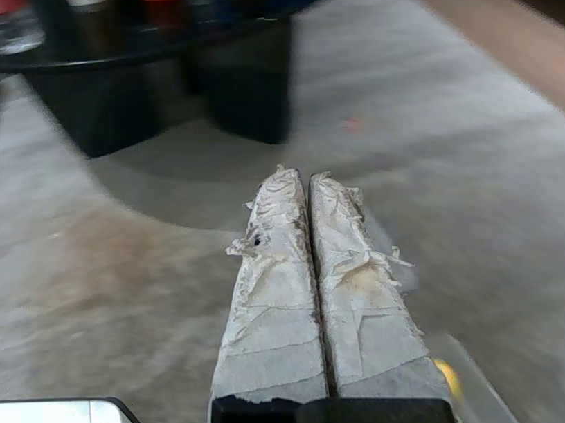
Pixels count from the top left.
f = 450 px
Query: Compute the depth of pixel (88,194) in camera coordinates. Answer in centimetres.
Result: 109.1 centimetres
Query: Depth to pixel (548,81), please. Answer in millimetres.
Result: 1240 millimetres
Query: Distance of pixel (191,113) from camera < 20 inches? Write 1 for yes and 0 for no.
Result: 0
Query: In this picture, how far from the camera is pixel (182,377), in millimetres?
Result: 753 millimetres
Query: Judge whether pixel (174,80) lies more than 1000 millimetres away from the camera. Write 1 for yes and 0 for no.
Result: 1
